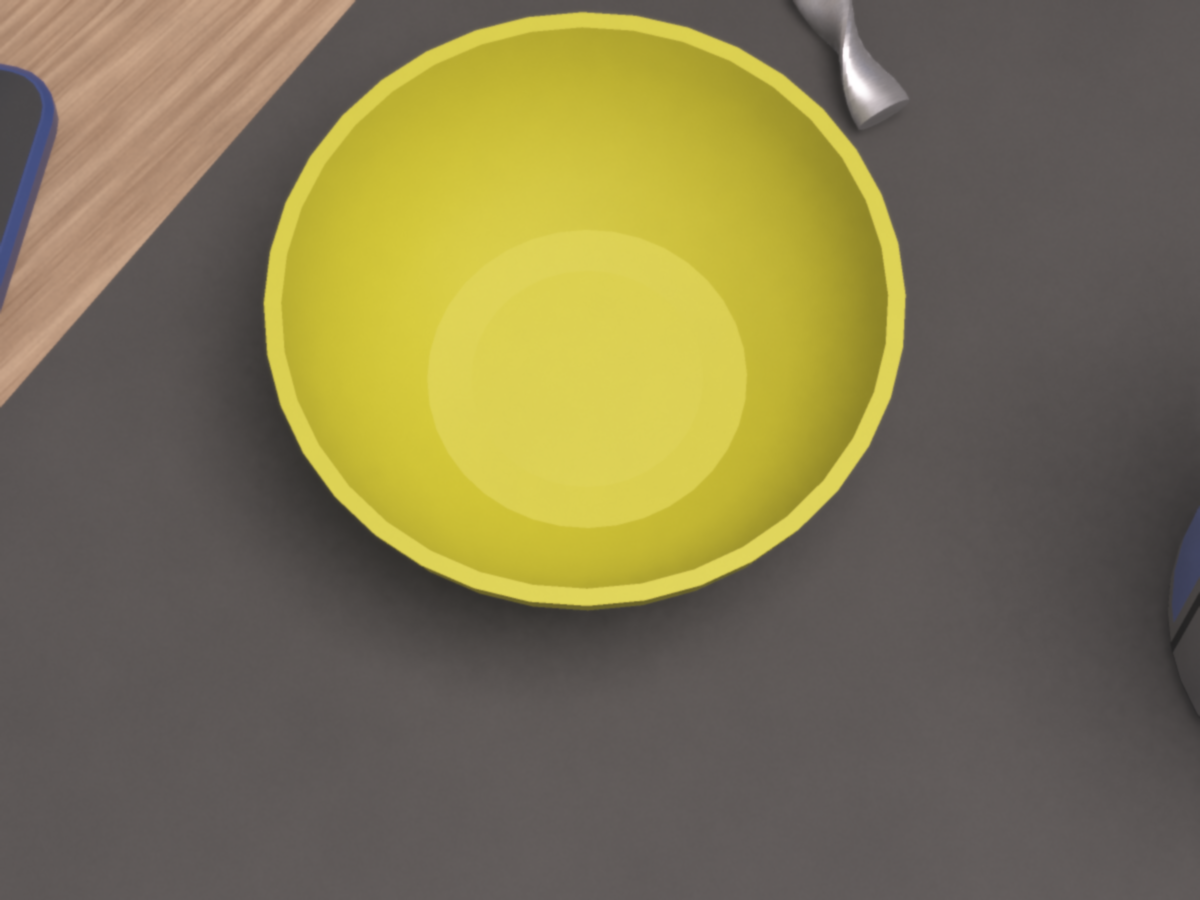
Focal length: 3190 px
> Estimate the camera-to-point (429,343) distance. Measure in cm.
59.8 centimeters.
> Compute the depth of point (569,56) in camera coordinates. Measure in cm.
58.5 centimeters.
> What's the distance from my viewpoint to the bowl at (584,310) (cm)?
60.1 centimeters.
